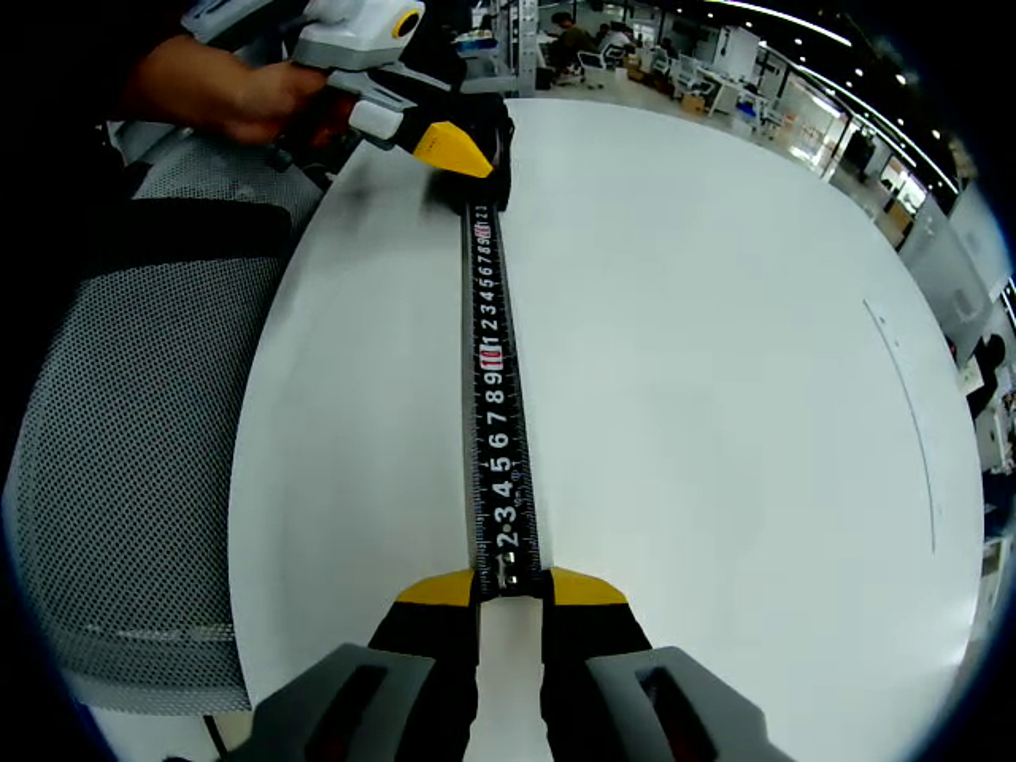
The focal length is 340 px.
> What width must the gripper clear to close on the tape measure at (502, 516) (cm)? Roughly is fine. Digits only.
2
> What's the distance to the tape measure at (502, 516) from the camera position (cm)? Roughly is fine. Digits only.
11
